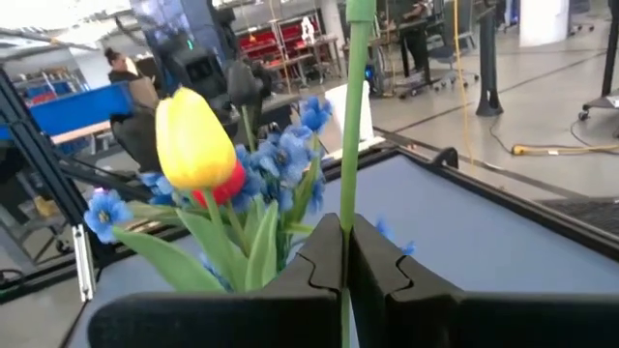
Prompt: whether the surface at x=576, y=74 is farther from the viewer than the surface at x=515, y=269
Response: Yes.

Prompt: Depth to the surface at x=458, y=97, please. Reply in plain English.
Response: It's 4.08 meters away.

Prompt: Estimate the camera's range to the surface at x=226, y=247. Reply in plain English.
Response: I'd say 0.17 meters.

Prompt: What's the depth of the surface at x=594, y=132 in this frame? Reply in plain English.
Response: 2.45 meters.

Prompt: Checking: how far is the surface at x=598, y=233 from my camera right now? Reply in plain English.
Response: 0.41 meters, roughly.

